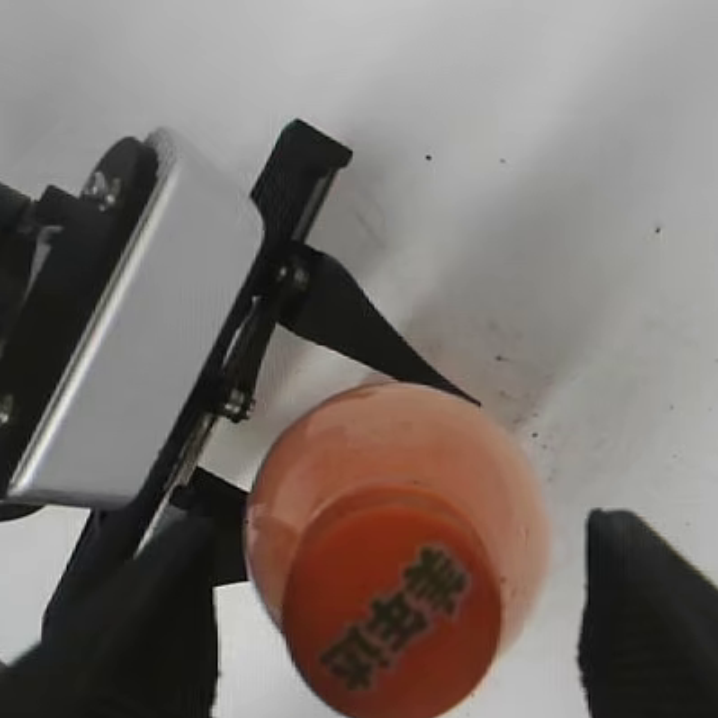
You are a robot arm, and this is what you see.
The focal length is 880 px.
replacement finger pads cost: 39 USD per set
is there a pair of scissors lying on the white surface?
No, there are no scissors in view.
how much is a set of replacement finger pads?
39 USD
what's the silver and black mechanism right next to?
It's next to the orange container with the printed lid.
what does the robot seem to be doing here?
Gripping or handing over a bottle-like container
